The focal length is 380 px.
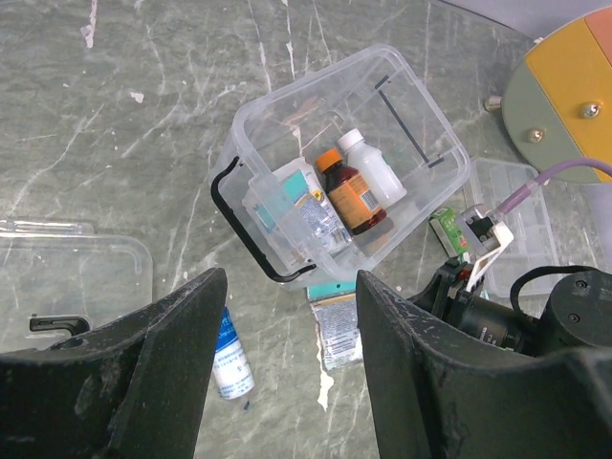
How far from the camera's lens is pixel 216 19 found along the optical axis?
44.4 centimetres

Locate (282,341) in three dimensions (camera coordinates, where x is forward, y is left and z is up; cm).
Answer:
(38.3, 2.3, -11.3)

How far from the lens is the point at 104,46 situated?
0.38m

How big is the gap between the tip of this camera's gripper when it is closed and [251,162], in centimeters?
15.7

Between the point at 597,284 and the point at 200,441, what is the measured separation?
13.22 inches

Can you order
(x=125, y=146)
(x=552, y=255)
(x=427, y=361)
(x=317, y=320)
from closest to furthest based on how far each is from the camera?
(x=427, y=361) < (x=125, y=146) < (x=317, y=320) < (x=552, y=255)

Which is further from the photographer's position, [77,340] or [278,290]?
[278,290]

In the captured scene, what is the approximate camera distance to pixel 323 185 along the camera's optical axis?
446 millimetres

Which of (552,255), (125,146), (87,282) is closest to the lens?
(87,282)

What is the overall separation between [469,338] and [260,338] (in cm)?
31.4

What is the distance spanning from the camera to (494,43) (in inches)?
27.35

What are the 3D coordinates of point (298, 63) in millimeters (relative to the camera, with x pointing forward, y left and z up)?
(481, 8, 217)

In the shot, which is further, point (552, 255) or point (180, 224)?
point (552, 255)

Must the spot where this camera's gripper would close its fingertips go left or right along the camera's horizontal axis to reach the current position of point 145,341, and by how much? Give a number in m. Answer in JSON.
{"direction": "left", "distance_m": 0.034}

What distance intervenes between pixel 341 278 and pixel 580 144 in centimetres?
47.7

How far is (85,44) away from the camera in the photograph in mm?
371

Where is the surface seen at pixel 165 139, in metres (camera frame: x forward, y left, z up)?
(0.383, 0.143, 0.095)

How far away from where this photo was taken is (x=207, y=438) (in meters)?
0.33

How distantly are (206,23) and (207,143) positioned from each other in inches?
6.11

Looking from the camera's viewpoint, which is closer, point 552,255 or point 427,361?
point 427,361

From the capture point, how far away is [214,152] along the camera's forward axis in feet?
1.32

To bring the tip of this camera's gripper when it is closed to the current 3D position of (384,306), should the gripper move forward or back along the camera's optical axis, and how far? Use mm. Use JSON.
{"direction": "back", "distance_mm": 47}

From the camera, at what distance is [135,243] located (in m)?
0.35

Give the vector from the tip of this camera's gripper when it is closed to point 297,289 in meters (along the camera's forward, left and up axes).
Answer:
(0.256, 0.009, -0.043)

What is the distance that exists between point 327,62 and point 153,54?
223 millimetres

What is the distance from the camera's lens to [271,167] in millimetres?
427

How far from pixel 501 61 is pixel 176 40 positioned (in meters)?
0.59
